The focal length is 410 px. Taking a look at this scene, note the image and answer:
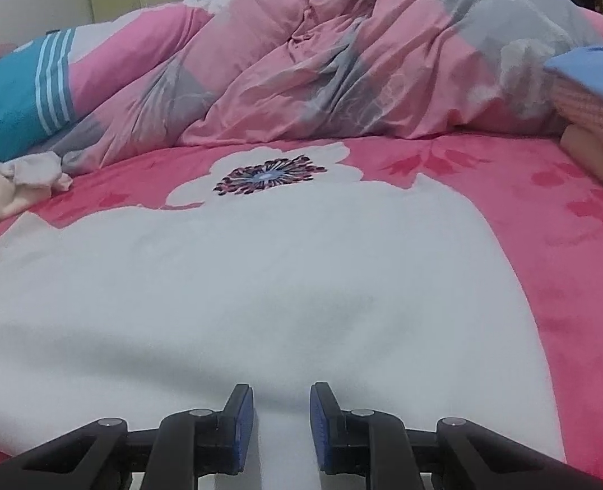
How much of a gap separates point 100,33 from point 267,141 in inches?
20.82

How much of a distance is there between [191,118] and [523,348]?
711mm

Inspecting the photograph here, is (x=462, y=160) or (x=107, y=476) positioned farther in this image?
(x=462, y=160)

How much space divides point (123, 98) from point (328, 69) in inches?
16.09

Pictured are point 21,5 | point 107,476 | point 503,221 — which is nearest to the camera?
point 107,476

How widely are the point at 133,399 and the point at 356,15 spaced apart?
31.66 inches

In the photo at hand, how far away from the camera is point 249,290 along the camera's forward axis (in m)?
0.188

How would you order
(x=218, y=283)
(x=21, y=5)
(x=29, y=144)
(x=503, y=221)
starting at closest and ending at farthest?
(x=218, y=283) → (x=503, y=221) → (x=29, y=144) → (x=21, y=5)

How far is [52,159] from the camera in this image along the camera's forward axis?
68.1 cm

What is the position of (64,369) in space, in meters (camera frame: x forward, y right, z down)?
(0.163, -0.109, 0.054)

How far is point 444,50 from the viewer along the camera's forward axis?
57.7 centimetres

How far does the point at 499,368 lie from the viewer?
14.0 centimetres

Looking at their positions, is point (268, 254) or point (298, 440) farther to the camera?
point (268, 254)

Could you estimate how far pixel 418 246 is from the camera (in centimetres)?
21.6

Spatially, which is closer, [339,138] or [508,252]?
[508,252]

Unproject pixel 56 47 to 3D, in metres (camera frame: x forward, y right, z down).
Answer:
(0.771, -0.550, -0.477)

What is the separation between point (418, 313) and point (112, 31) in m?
0.932

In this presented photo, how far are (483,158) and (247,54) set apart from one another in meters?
0.491

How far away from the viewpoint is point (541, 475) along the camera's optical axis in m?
0.059

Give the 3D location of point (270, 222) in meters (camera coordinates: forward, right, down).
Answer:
(0.275, -0.020, -0.015)

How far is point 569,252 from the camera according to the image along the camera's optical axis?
0.257 meters

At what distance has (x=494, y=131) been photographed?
1.891ft

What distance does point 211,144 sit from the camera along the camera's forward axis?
0.699 metres
